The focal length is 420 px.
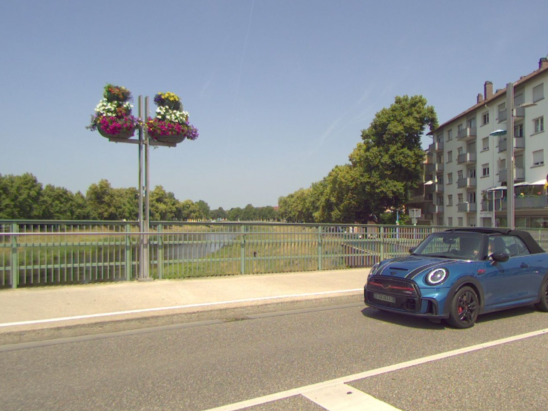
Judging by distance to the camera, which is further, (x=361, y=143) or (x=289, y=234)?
(x=361, y=143)

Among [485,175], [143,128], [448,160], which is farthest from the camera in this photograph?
[448,160]

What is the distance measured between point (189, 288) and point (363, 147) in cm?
5200

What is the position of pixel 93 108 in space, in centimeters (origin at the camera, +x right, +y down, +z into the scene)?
(-383, -198, 908)

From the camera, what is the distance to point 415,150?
176 ft

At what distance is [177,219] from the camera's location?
392 inches

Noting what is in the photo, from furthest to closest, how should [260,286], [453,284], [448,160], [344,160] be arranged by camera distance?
[344,160], [448,160], [260,286], [453,284]

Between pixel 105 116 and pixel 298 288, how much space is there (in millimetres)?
5160

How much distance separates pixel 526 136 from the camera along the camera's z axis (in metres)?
39.3

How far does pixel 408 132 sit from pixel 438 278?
166ft

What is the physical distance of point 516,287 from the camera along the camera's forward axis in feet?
23.0

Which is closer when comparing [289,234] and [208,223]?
[208,223]

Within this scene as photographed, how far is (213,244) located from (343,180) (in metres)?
51.9

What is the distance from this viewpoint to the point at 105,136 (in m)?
9.07

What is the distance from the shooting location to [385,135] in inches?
2112

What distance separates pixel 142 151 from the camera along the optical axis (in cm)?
961

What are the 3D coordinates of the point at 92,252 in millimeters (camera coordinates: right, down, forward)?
(-3778, 932, 8810)

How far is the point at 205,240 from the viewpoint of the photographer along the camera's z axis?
10.2m

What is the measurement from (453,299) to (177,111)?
678 cm

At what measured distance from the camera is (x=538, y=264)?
7216mm

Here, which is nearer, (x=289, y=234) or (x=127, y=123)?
(x=127, y=123)

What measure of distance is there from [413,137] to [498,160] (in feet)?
40.9

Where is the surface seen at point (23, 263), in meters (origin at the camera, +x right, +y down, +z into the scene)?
(-4.88, 1.09, 8.28)
